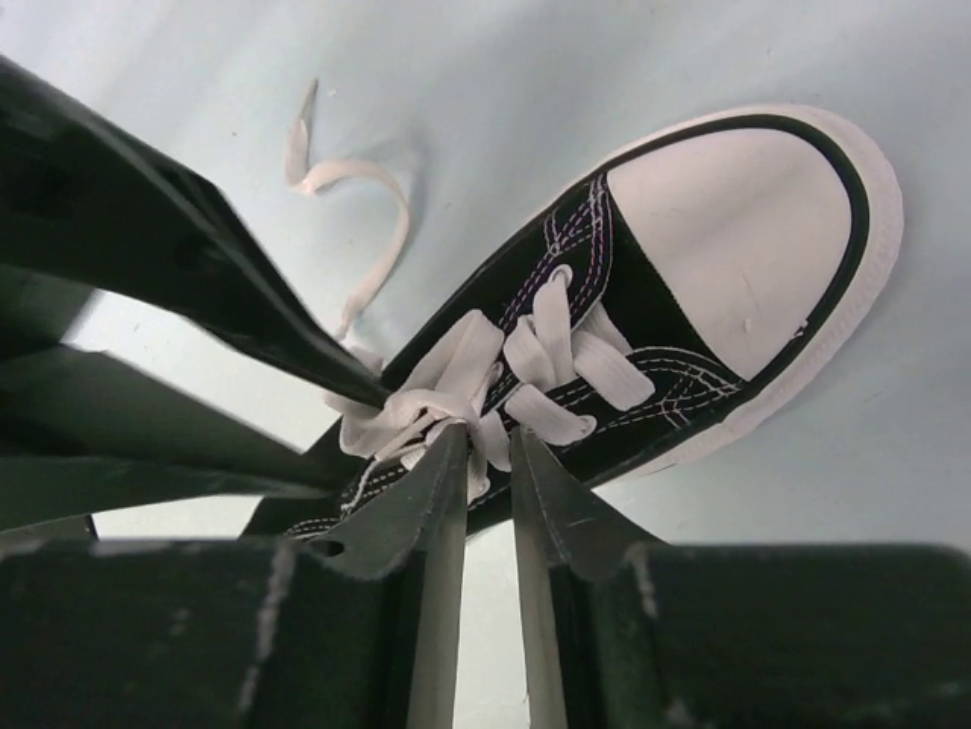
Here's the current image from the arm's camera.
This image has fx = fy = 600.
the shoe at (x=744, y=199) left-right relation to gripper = Right
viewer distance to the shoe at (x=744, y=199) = 14.0 cm
